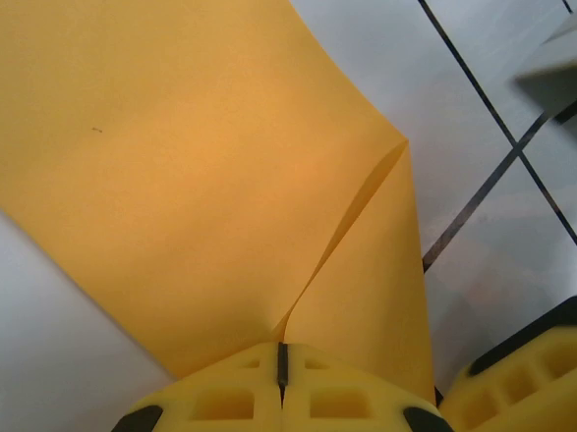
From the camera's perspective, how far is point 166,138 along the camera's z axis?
9.6 cm

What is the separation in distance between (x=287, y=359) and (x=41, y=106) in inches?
3.04

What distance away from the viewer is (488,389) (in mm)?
100

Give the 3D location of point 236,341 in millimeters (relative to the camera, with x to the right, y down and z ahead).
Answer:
(-13, 31, 94)

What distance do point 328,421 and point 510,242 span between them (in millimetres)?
119

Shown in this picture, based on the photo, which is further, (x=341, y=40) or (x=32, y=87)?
(x=341, y=40)

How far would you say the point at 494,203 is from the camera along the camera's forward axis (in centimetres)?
14.8

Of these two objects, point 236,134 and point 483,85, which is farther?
point 483,85

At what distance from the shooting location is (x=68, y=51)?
0.292 feet

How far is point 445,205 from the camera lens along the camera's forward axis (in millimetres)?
136

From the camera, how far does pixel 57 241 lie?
82 mm

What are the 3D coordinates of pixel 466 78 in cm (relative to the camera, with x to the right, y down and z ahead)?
(7.0, -5.5, 15.5)

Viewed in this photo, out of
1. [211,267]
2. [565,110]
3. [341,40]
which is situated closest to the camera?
[211,267]

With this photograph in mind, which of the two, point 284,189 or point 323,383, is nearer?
point 323,383

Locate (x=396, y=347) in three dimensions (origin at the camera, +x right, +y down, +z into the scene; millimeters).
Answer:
(31, 38, 113)

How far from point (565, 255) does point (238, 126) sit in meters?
0.146

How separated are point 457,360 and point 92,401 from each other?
0.106 m

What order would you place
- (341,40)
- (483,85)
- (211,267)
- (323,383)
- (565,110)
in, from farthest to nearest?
(565,110), (483,85), (341,40), (211,267), (323,383)

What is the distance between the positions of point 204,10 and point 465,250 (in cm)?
11.3

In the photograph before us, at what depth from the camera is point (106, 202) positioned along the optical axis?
0.088 metres

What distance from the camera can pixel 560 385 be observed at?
0.086 meters

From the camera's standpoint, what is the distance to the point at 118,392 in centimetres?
8.1

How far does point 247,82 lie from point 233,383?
0.077 meters
